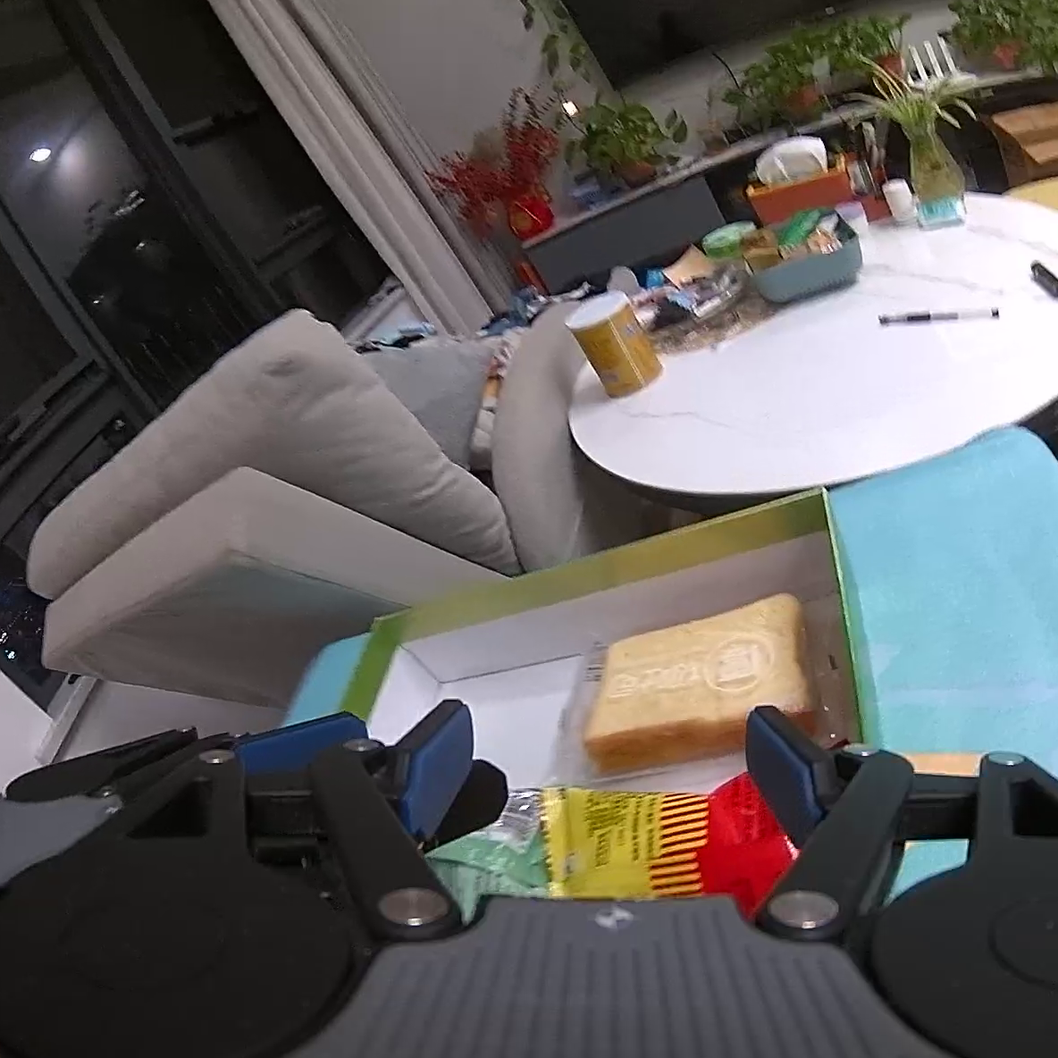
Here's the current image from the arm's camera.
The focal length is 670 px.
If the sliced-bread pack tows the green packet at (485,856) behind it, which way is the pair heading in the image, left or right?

Right.

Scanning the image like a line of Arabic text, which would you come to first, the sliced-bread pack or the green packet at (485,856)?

The sliced-bread pack.

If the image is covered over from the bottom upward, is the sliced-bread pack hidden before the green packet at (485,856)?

No.

